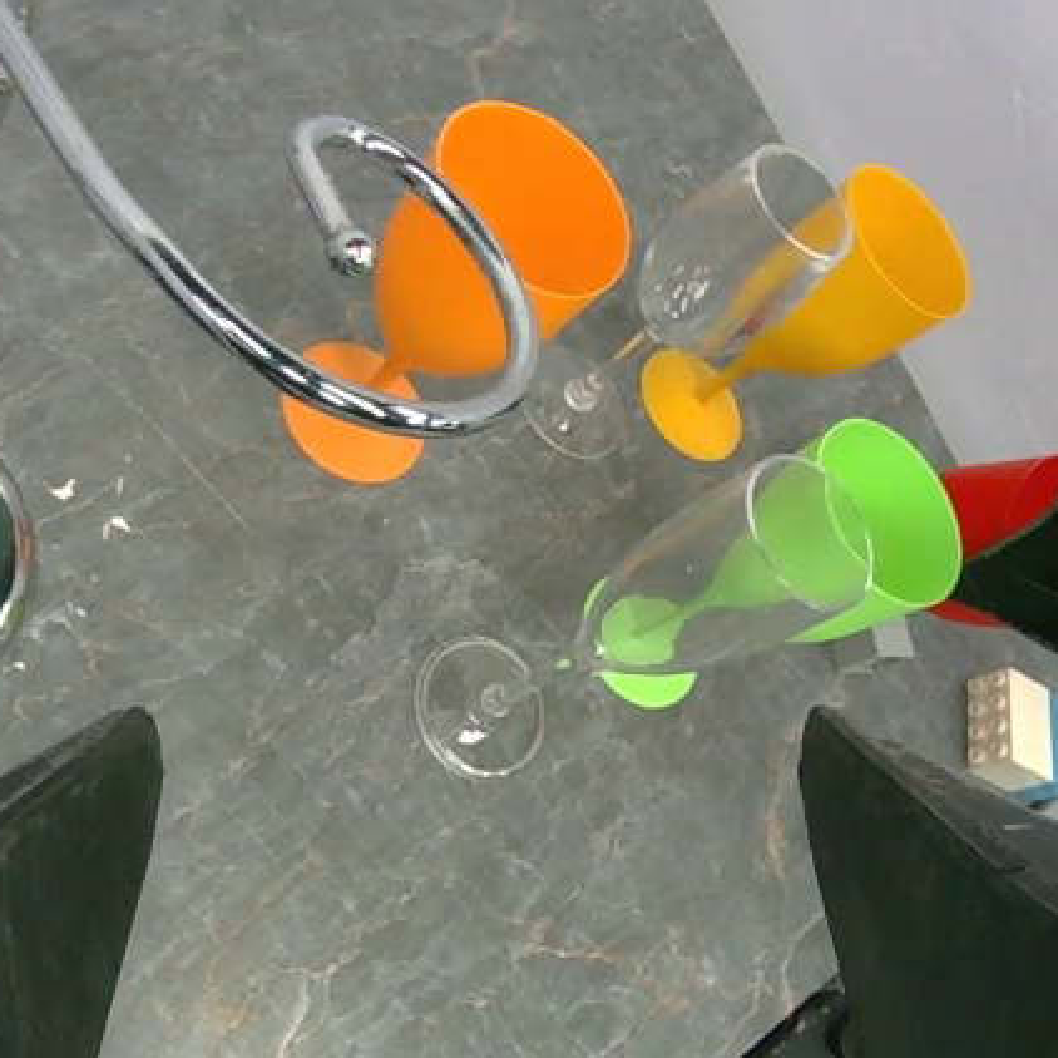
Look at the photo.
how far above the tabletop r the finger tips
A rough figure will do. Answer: 12 inches
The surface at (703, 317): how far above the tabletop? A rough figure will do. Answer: 5 inches
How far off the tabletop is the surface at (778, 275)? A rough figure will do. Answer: 6 inches
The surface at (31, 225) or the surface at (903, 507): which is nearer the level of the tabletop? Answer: the surface at (31, 225)
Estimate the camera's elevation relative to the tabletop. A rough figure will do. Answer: 17 inches
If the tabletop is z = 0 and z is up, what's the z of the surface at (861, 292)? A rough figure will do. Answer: 6 inches
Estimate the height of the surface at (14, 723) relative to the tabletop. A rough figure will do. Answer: 0 inches
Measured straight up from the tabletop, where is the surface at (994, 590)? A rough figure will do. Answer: 6 inches
